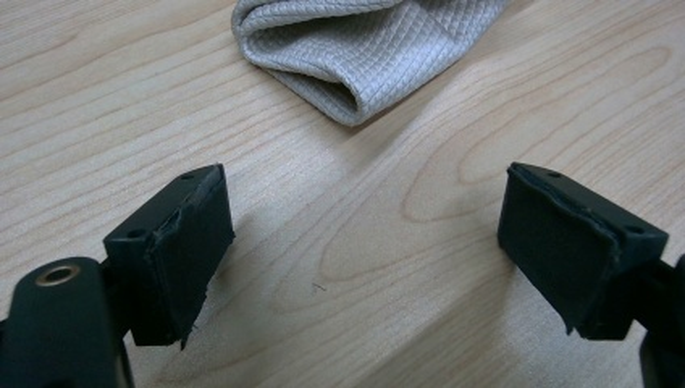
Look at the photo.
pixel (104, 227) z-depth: 101 millimetres.
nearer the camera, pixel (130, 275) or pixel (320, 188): Pixel (130, 275).
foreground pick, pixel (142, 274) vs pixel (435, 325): Pixel (142, 274).
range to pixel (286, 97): 122 millimetres.
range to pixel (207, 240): 80 millimetres.
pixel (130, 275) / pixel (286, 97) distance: 79 millimetres.
